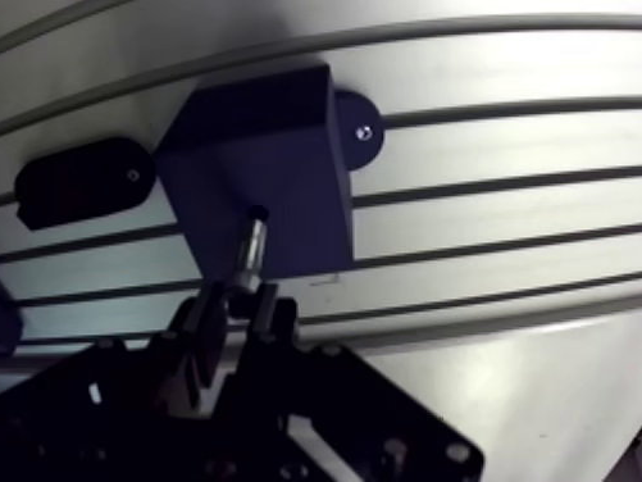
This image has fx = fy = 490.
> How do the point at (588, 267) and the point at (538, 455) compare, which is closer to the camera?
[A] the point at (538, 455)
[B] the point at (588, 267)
[B]
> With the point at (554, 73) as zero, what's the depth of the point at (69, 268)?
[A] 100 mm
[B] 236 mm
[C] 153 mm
[A]
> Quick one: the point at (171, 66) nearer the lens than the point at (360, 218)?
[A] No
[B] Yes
[B]
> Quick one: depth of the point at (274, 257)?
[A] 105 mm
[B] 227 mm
[B]
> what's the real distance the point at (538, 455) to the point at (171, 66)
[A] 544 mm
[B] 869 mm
[A]
